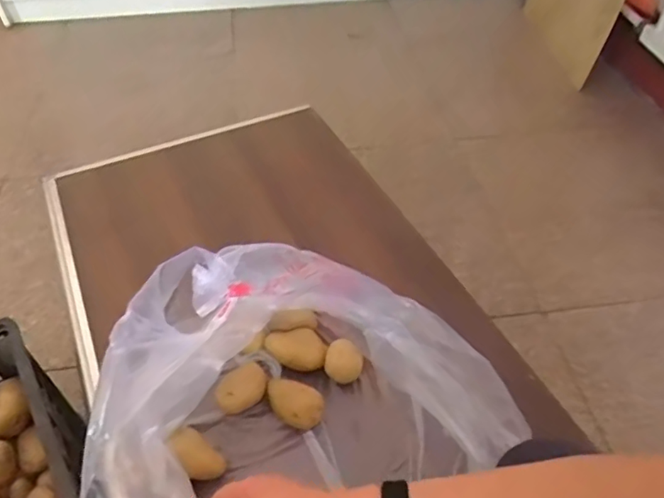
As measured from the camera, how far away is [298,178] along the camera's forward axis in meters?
1.090

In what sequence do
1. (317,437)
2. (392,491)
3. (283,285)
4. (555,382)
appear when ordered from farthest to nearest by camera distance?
(555,382)
(317,437)
(283,285)
(392,491)

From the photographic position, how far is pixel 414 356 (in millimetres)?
653

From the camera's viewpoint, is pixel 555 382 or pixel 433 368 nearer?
pixel 433 368

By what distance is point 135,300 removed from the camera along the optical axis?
54.7 cm

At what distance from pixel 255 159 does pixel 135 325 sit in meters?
0.630

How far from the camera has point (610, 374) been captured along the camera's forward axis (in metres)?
1.075

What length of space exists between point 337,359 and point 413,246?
264 mm

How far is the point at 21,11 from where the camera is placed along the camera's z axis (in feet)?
7.878

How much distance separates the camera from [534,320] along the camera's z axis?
113.4 cm

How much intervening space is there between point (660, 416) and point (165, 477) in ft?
2.934

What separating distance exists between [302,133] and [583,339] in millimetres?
699

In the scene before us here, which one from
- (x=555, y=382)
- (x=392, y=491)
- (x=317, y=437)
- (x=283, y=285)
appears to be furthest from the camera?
(x=555, y=382)

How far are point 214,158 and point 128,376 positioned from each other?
0.642 meters

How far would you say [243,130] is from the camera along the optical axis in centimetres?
115.1

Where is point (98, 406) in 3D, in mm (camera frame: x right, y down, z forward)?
(-215, 145, 520)

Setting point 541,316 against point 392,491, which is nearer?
point 392,491

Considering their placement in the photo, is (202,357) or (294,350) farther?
(294,350)

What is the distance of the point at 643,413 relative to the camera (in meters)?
1.021

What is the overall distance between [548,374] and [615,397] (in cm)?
12.3

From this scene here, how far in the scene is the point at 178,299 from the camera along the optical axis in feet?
2.152

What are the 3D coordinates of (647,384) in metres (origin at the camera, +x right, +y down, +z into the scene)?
(0.591, 0.255, 1.056)

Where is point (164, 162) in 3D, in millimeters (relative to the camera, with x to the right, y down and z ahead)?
(-334, -172, 1123)
